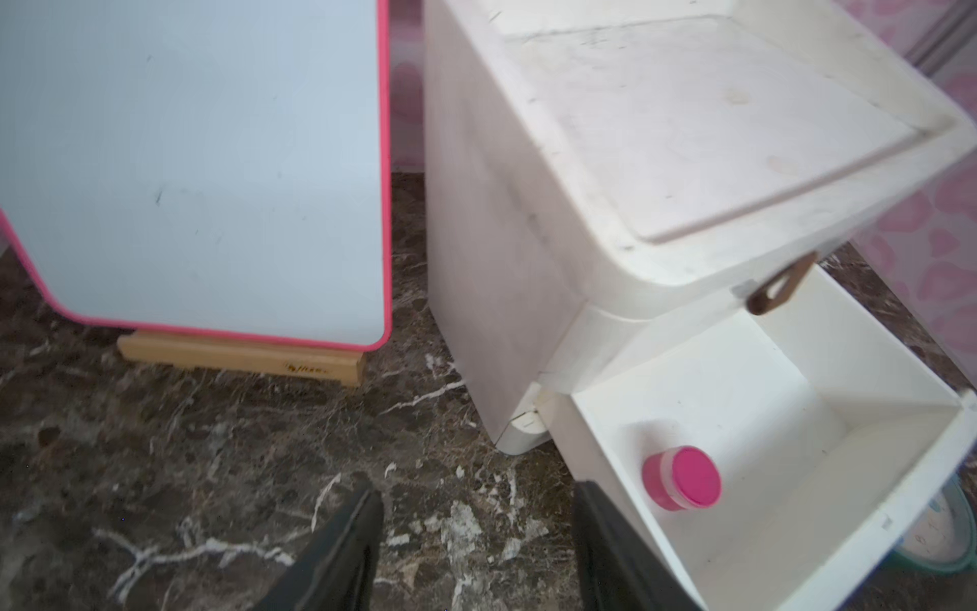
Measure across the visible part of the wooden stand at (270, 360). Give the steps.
Physical size ≈ 19.6 cm
Edges: (117, 344), (363, 370)
Size in the image = √((363 − 117)² + (370 − 344)²) = 247 px
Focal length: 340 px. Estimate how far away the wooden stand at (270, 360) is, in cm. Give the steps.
Distance = focal length × physical size ÷ size in the image = 340 × 19.6 ÷ 247 = 27.0 cm
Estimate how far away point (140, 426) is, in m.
0.298
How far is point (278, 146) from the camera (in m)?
0.219
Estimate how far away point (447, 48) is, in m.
0.170
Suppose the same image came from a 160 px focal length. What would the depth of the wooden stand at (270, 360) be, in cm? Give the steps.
Distance = focal length × physical size ÷ size in the image = 160 × 19.6 ÷ 247 = 12.7 cm
